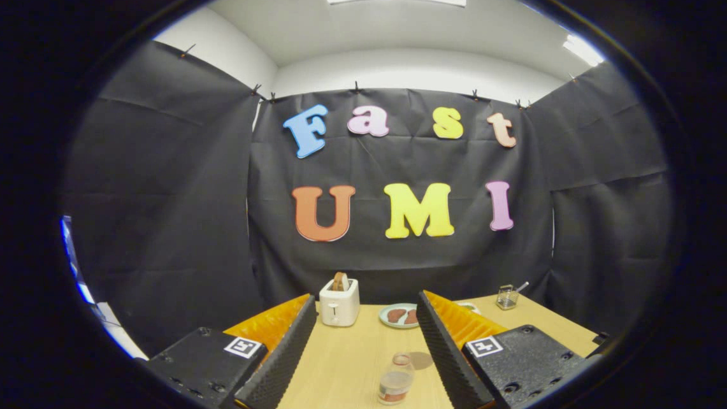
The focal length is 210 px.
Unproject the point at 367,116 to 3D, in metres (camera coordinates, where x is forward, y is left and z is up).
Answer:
(1.067, -0.023, 0.559)

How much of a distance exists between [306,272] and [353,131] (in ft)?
2.881

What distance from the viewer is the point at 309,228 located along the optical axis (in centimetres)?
101.0

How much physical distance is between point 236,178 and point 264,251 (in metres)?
0.475

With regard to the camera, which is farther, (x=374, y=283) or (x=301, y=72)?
(x=301, y=72)

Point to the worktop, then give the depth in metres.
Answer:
(346, 362), 0.420 metres

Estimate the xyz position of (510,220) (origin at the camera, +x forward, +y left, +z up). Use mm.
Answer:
(935, -803, -83)

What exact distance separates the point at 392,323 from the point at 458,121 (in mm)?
1199

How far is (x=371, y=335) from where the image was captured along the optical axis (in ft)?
1.895

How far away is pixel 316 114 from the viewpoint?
3.591ft

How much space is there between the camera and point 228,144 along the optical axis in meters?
0.884

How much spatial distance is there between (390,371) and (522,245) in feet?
3.336

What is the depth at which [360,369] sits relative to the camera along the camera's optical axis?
38.9 centimetres

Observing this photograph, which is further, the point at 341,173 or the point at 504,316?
the point at 341,173

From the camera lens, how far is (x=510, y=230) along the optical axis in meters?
0.930

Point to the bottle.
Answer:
(395, 380)

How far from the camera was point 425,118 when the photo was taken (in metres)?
1.044

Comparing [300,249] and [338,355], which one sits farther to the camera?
[300,249]

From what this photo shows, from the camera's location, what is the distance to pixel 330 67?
135.5cm
